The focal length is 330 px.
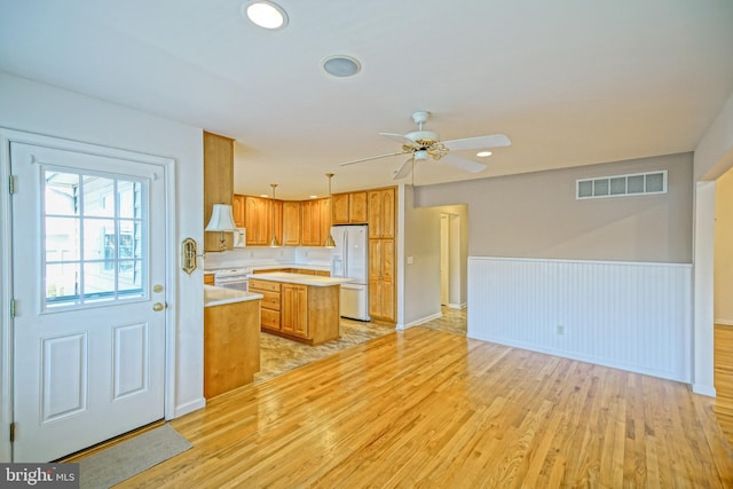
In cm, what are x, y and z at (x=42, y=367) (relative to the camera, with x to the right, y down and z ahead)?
(-210, 80, 212)

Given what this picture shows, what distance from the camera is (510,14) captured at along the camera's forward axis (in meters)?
1.43

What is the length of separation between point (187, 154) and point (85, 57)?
3.46 feet

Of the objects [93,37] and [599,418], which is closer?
[93,37]

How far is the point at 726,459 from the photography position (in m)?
2.24

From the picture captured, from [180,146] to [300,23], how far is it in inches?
71.7

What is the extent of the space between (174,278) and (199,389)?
40.5 inches

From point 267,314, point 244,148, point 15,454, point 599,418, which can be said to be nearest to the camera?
point 15,454

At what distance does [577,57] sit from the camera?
175 cm

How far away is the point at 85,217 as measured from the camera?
2303mm

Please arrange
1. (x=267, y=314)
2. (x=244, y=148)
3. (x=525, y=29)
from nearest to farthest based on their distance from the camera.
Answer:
(x=525, y=29) → (x=244, y=148) → (x=267, y=314)

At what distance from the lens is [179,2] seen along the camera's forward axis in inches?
53.3

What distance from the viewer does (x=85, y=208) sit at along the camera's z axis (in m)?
2.30

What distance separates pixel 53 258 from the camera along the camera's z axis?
2170 millimetres

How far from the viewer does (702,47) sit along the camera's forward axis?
1.66m

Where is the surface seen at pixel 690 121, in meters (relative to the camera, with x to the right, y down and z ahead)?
(2.66, -1.01, 2.67)

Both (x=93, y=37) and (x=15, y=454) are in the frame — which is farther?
(x=15, y=454)

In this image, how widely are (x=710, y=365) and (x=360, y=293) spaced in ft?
14.9

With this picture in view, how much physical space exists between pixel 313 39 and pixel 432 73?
28.6 inches

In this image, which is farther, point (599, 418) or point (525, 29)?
point (599, 418)

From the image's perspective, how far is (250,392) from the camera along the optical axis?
3201 millimetres

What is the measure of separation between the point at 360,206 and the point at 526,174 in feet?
9.39

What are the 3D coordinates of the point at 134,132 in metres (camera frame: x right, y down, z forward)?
(-1.78, -0.86, 2.50)
